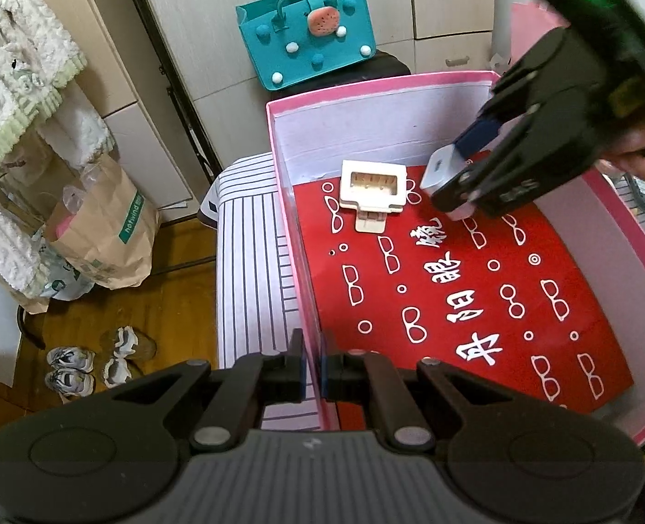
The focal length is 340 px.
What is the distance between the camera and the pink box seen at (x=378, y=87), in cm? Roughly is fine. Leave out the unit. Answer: 24
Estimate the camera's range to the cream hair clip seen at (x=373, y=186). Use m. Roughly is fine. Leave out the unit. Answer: 0.26
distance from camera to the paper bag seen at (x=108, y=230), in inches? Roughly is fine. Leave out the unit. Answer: 32
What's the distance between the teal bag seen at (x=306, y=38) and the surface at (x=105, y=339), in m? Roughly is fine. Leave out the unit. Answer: 1.09
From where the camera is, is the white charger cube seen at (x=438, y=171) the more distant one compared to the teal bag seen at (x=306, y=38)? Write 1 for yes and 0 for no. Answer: 0
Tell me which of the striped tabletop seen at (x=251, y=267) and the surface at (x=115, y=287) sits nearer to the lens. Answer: striped tabletop seen at (x=251, y=267)
